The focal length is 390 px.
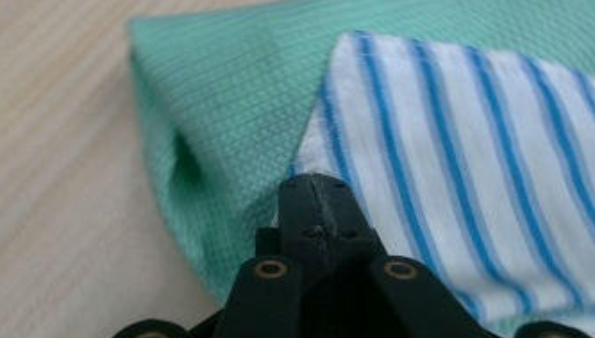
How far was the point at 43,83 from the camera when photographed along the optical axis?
125mm

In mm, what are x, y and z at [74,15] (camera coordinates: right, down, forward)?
(-79, -55, 135)

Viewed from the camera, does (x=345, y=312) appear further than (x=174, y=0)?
No

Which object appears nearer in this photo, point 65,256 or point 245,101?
point 245,101

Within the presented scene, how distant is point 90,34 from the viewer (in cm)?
13.3

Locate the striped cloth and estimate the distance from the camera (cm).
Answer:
(488, 174), 9.7 cm

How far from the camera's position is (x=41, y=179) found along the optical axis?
11.6cm

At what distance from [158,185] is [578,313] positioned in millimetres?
119

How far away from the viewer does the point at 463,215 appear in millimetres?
96

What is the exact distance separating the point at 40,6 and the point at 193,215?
0.313 feet

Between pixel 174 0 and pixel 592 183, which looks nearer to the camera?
pixel 592 183

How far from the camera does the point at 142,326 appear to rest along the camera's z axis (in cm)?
5.9

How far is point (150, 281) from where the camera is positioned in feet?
0.36

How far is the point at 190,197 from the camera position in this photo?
0.12 meters

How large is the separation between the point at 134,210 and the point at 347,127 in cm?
7.0

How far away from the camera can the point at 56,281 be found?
107 mm

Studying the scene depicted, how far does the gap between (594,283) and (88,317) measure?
0.14 m

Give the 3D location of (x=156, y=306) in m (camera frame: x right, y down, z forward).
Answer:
(-0.041, 0.040, 0.109)
